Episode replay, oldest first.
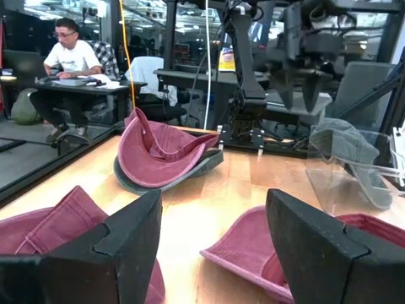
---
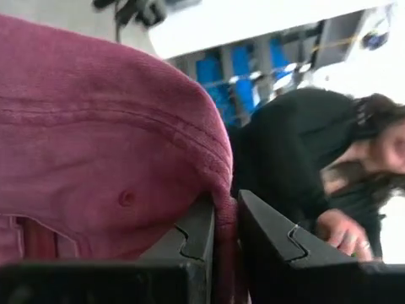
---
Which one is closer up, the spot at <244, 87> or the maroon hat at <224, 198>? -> the maroon hat at <224, 198>
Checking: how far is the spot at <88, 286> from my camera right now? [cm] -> 3.5cm
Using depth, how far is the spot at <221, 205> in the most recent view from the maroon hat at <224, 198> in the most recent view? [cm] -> 0.4cm
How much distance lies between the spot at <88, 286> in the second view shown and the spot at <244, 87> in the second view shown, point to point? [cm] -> 413.7cm
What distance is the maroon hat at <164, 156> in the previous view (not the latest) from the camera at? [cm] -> 58.3cm
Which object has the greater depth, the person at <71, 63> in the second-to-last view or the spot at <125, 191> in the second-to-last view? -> the person at <71, 63> in the second-to-last view
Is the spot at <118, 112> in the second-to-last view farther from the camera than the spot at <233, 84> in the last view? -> no
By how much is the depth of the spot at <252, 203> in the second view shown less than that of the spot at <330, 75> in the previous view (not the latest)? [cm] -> 46.9cm
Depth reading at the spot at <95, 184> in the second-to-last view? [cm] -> 51.5cm
